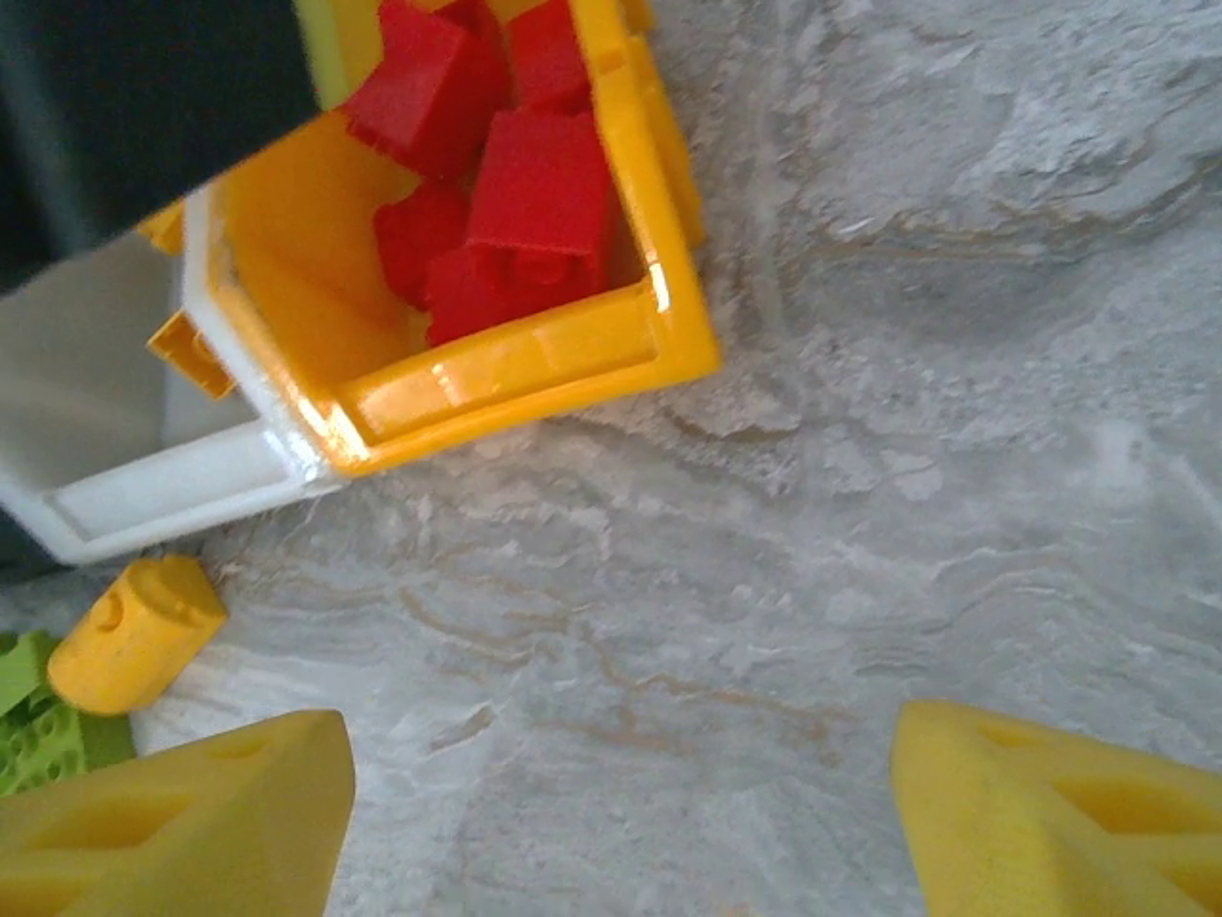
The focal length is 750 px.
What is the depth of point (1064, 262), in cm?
19.4
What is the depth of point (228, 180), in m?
0.20
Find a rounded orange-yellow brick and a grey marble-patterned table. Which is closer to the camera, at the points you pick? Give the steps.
Rounded orange-yellow brick: pixel (136, 631), depth ≈ 24.7 cm
Grey marble-patterned table: pixel (917, 478), depth ≈ 19.5 cm
Compare the depths: 19.5 < 24.7
Closer to the camera: grey marble-patterned table
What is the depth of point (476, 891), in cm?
21.0
